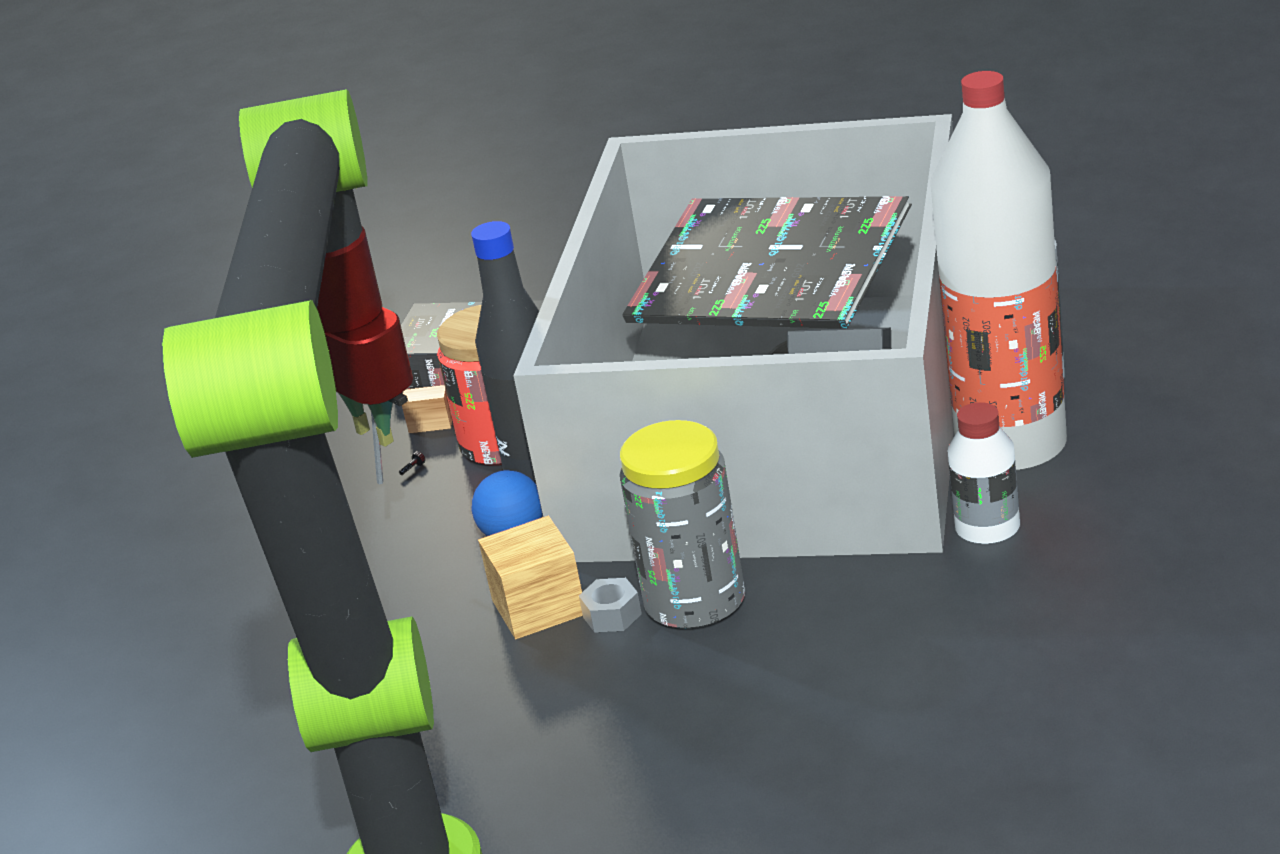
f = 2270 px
Q1. Looking at this photo, what's the depth of the jar at x=681, y=524? No need to be exact.
A1. Roughly 1.6 metres.

Q2. hey which is further back, the block at x=427, y=409 or the bottle at x=983, y=476
A2. The block.

Q3. Camera-to-spot at pixel x=4, y=838 range? No need to be exact.
A3. Roughly 1.6 metres.

